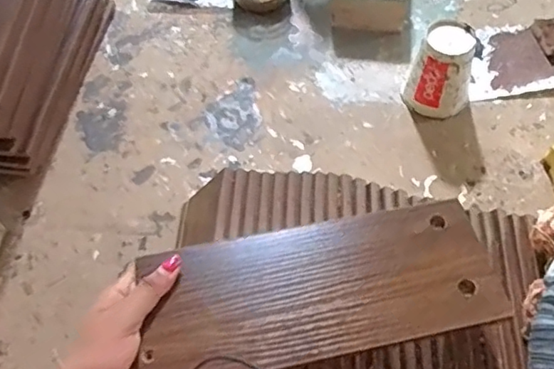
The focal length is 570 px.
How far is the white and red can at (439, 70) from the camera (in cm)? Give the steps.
Endpoints: (458, 22), (426, 118)
Physical span ≈ 13.5 cm
Apparent span = sqrt((458 - 426)^2 + (118 - 22)^2) = 101 px
Depth = focal length * physical span / apparent span = 570 * 13.5 / 101 = 76.2 cm
